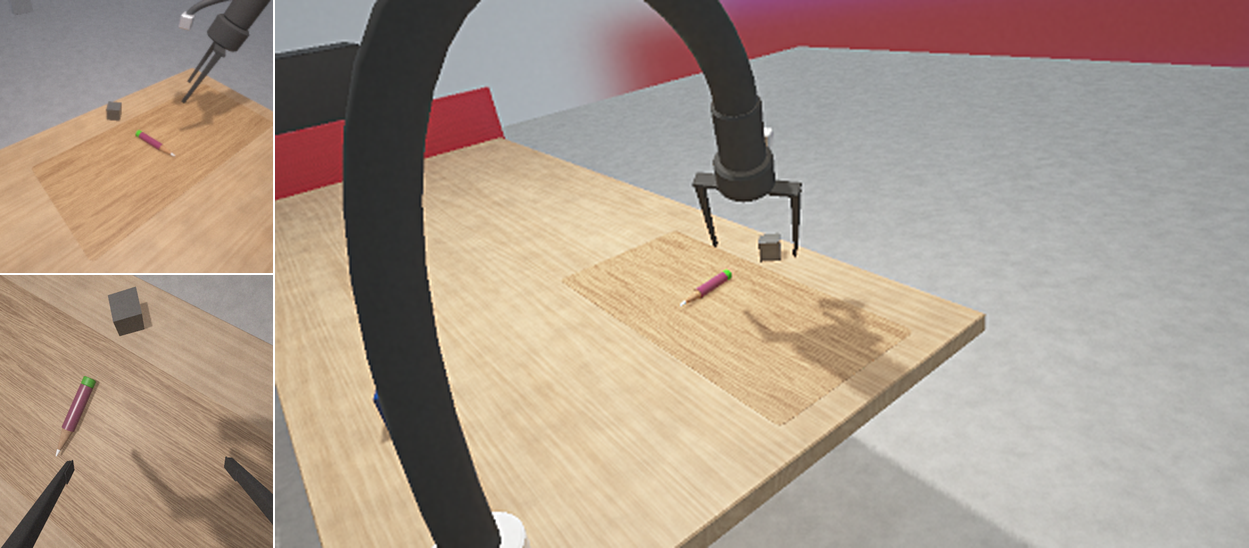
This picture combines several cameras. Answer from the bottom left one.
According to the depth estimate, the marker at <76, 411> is 23.0 cm from the camera.
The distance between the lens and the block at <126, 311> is 21.4 cm.
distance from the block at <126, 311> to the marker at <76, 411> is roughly 13.3 cm
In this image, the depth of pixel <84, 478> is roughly 23.8 cm.
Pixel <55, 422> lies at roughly 24.9 cm from the camera.
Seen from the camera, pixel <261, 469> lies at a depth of 21.3 cm.
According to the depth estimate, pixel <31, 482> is 24.7 cm from the camera.
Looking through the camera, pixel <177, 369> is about 23.6 cm away.
